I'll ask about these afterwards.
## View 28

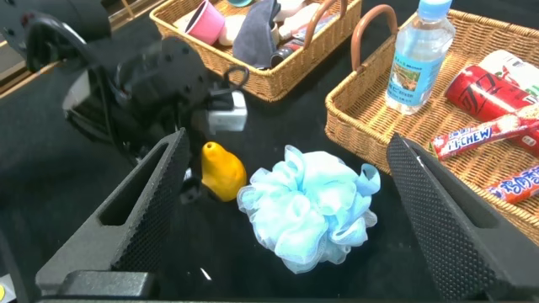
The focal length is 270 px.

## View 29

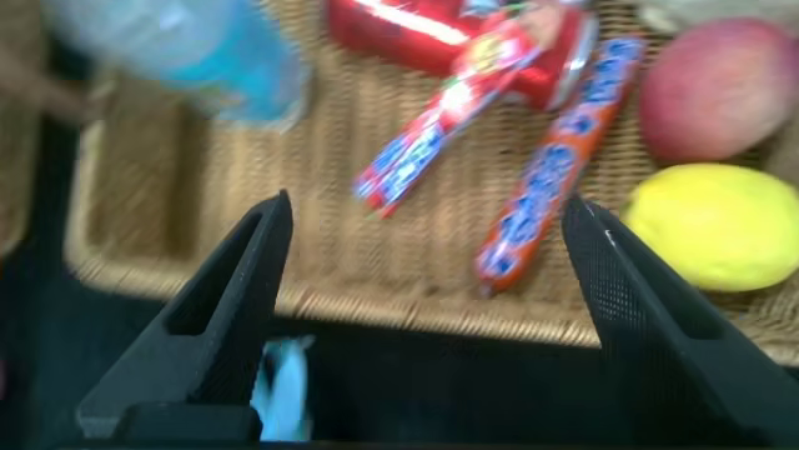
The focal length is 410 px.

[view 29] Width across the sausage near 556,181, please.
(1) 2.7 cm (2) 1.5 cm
1
